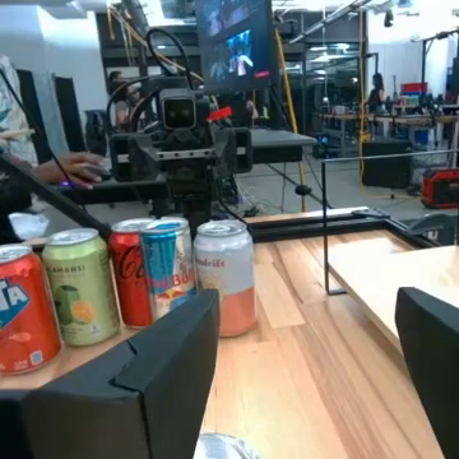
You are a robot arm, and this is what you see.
<question>In which lateral direction, left or right, does the green can sit relative to the gripper?</question>
<answer>left</answer>
<question>how far in front of the tool tip is the green can, along the approach
In millimetres, please.</question>
<answer>298 mm</answer>
